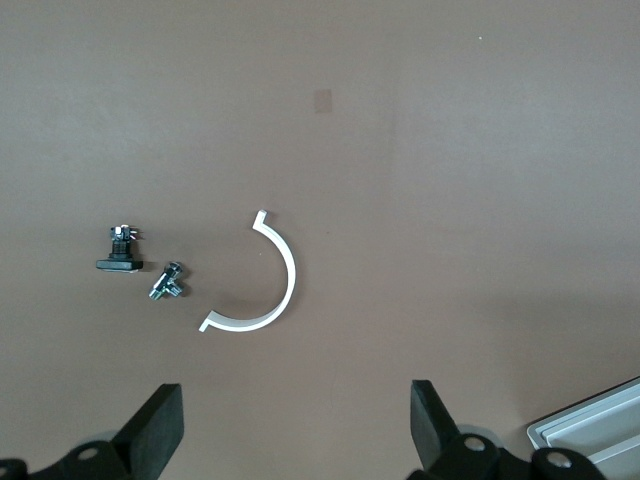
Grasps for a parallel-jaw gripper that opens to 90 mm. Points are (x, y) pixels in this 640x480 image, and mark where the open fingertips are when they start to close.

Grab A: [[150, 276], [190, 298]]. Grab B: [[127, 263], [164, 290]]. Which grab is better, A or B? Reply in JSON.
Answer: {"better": "A", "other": "finger_hits_object"}

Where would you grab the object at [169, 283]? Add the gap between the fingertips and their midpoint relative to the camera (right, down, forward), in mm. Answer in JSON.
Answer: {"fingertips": [[154, 274], [189, 295]], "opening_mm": 57, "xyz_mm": [-216, 58, 553]}

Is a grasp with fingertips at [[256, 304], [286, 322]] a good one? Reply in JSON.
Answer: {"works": true}

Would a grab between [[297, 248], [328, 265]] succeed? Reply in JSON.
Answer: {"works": false, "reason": "misses"}

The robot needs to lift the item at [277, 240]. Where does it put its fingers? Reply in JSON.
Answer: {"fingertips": [[277, 293], [295, 303]]}

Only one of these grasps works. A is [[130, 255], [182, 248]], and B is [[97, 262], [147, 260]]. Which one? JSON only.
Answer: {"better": "B", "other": "finger_hits_object"}

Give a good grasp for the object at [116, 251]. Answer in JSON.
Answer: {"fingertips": [[115, 274], [131, 222]]}

